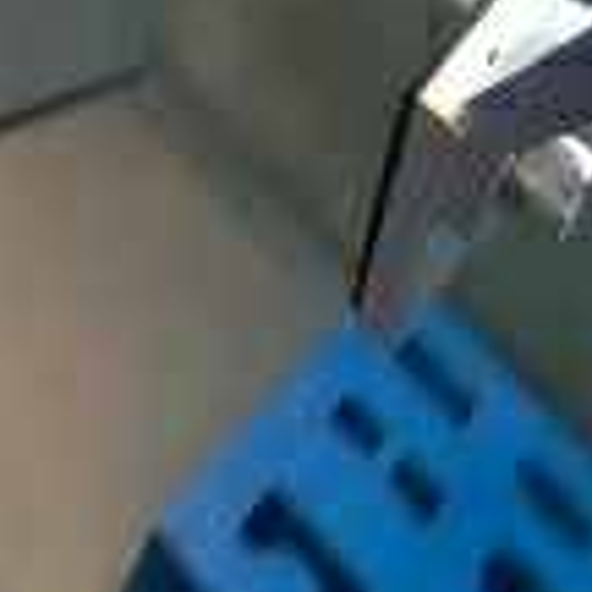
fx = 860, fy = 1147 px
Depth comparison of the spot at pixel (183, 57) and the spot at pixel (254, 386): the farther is the spot at pixel (183, 57).
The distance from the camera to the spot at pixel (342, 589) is 35.8 cm.
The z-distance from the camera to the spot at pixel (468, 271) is 53.9 cm.
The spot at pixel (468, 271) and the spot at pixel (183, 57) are 22.0 cm apart.
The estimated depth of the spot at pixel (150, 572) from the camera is 32.7 cm.
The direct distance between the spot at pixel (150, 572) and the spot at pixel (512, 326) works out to 28.3 cm.
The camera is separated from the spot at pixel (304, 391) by 40.4 cm.
